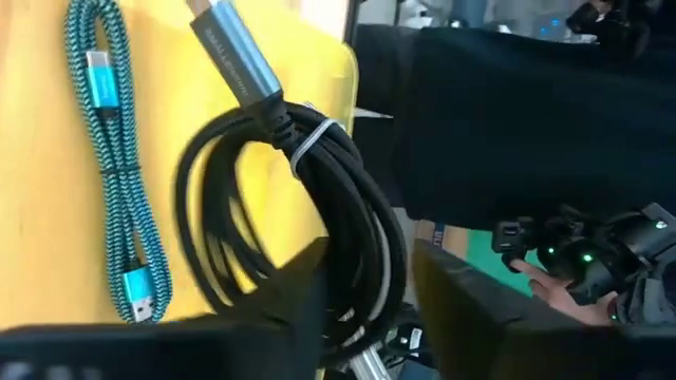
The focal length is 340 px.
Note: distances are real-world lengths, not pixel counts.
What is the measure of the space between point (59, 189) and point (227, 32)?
133 mm

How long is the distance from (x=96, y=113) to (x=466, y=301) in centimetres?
17.4

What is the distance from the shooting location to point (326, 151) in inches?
3.75

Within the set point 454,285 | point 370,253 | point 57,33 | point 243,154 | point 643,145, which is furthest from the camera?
point 643,145

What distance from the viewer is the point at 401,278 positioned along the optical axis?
0.341 ft

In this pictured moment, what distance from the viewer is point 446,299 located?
7.9 cm

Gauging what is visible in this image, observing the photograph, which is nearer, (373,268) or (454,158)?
(373,268)

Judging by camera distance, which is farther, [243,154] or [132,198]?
[243,154]

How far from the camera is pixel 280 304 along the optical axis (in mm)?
64

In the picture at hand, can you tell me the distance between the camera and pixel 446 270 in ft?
0.26

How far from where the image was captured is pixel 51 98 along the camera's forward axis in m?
0.15

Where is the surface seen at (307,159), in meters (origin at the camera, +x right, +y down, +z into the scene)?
(-0.009, -0.009, 0.096)

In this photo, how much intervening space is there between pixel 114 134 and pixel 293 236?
0.439ft

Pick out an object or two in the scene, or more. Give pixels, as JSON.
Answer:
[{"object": "black coiled cable", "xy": [340, 198]}, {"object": "teal cable", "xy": [111, 158]}]

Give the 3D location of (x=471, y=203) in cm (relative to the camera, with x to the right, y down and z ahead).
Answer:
(20.3, 1.5, 53.2)

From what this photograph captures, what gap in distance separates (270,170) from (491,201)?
377mm

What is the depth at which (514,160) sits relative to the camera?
486mm

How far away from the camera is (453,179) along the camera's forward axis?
1.768 ft
